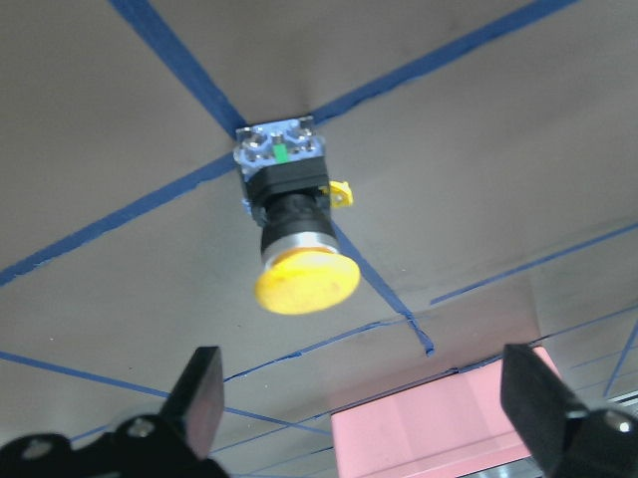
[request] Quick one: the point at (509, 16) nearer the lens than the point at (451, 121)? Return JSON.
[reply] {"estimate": true}
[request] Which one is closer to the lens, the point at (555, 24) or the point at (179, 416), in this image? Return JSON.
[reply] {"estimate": "point at (179, 416)"}
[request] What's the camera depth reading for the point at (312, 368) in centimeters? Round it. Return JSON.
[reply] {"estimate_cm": 48}
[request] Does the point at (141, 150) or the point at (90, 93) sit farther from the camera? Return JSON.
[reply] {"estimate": "point at (141, 150)"}
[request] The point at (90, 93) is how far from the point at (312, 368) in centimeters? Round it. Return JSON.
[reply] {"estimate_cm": 37}
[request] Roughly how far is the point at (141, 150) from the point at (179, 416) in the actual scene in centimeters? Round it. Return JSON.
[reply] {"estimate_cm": 13}
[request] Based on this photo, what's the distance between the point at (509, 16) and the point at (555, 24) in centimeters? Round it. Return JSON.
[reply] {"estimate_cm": 2}
